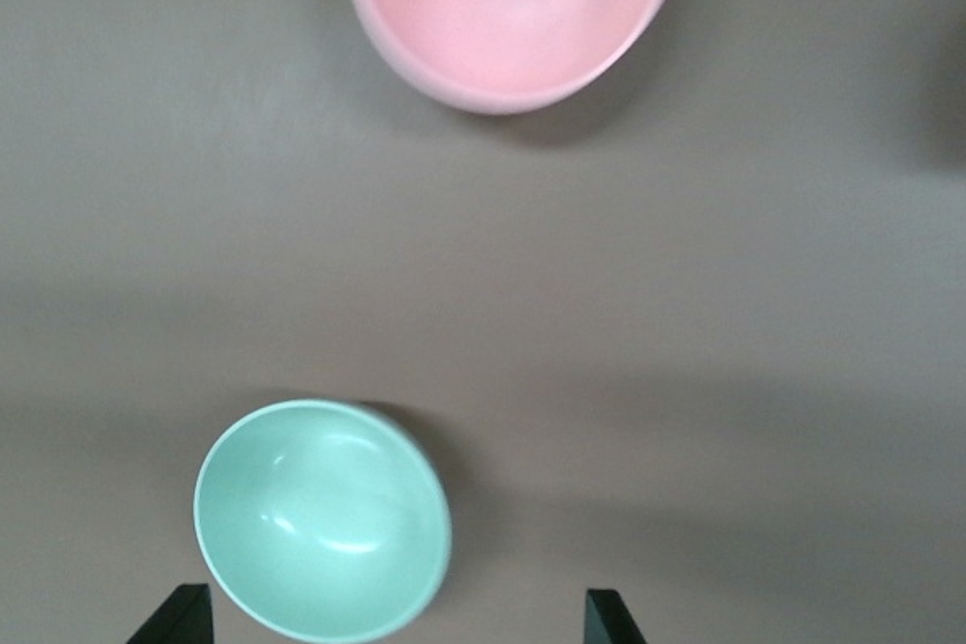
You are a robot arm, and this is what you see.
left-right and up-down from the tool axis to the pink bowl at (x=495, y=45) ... 3.6 cm to the right / 19.8 cm up
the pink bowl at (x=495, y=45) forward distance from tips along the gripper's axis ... 16.0 cm
